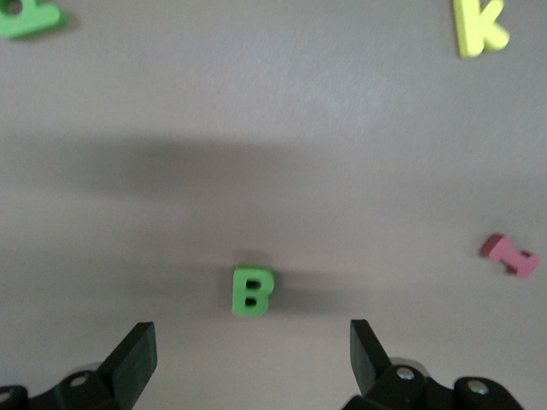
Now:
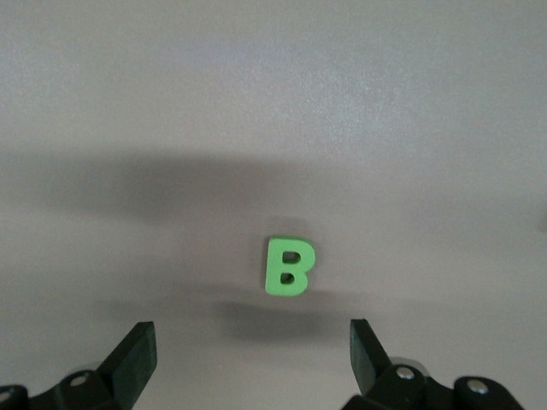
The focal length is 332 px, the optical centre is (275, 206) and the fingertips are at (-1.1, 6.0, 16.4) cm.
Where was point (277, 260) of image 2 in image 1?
[241, 288]
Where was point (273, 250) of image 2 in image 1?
[237, 279]
